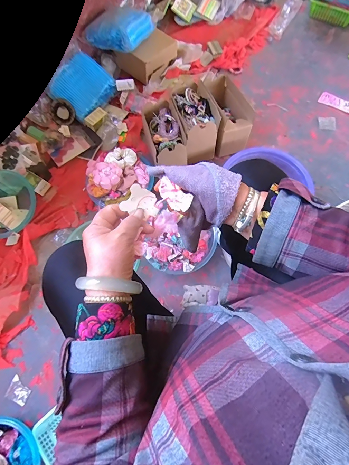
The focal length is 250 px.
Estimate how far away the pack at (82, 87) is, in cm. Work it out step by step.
Edge pixels: (63, 65), (105, 104)
Physical size: about 22.7 cm
Size in pixels = sqrt((105 - 63)^2 + (104 - 65)^2) = 57 px
Distance = focal length * physical size / size in pixels = 250 * 22.7 / 57 = 99.6 cm
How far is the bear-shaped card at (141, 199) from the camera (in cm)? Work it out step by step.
Edge pixels: (129, 196), (157, 214)
Physical size: about 4.4 cm
Size in pixels = sqrt((157 - 129)^2 + (214 - 196)^2) = 33 px
Distance = focal length * physical size / size in pixels = 250 * 4.4 / 33 = 33.3 cm
